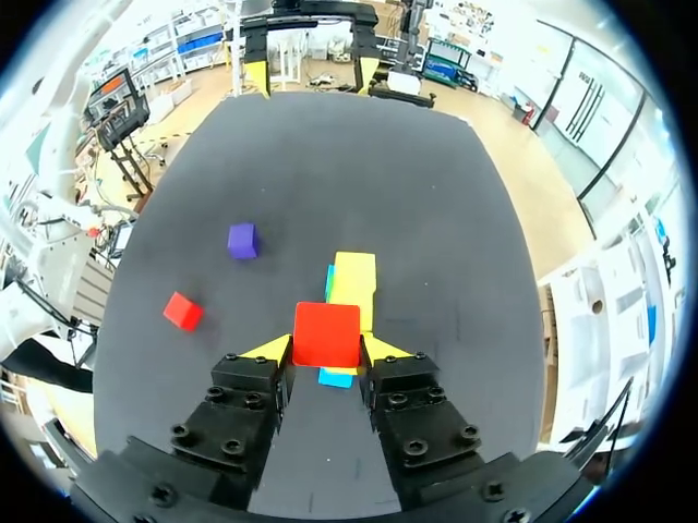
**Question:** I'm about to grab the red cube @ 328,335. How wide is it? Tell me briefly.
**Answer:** 30 mm, roughly.

